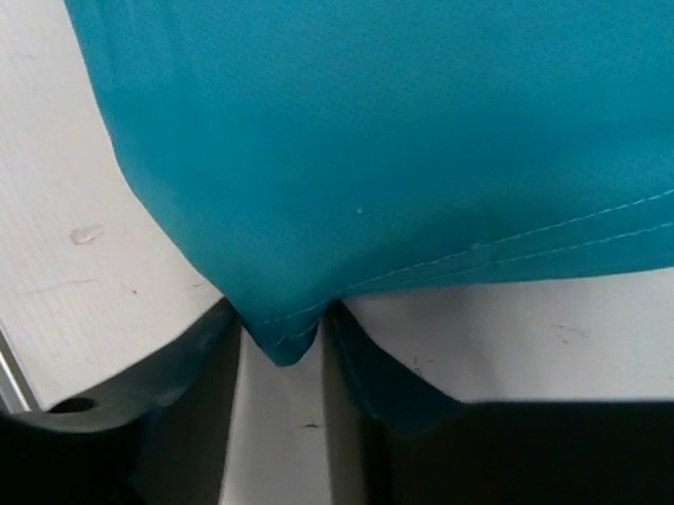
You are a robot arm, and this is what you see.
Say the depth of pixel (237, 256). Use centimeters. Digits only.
15.9
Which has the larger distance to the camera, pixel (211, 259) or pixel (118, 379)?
pixel (211, 259)
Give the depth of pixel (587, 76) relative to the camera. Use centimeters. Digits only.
11.9
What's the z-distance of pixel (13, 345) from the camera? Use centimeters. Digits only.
19.7
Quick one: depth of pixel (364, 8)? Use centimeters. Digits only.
13.1
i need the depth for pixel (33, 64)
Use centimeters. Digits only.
16.4
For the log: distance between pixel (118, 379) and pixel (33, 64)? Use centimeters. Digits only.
12.8
